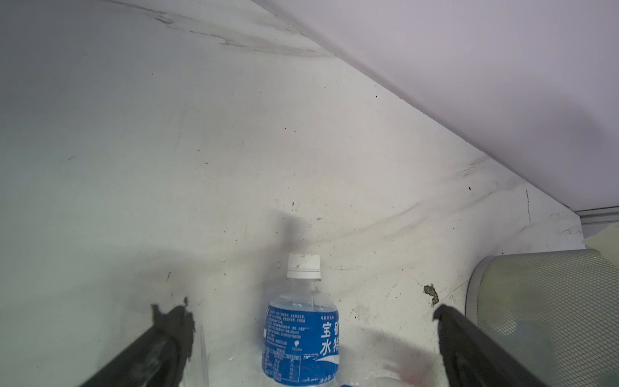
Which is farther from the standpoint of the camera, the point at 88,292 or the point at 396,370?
the point at 396,370

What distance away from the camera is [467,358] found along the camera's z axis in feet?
0.26

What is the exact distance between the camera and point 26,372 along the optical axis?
0.17 metres

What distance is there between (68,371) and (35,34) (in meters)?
0.24

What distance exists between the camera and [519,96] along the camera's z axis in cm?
38.5

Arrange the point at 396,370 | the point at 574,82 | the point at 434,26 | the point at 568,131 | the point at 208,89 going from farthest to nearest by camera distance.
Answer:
the point at 568,131 > the point at 574,82 > the point at 434,26 > the point at 396,370 > the point at 208,89

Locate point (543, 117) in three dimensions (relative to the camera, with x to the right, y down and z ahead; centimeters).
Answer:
(40.8, -12.4, 41.0)

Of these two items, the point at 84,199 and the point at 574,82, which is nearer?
the point at 84,199

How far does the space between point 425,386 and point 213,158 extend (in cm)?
35.2

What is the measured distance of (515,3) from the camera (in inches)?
10.58

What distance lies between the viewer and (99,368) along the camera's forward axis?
0.18 meters

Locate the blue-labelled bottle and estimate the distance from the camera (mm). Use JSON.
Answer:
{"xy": [302, 340], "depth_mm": 192}

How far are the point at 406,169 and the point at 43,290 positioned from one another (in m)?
0.39

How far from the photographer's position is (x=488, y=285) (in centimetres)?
35.8

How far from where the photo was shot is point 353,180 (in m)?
0.32

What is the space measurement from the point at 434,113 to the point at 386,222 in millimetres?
259

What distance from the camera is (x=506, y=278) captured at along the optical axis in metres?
0.35

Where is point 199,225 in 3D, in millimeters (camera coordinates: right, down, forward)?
(-99, 27, 229)
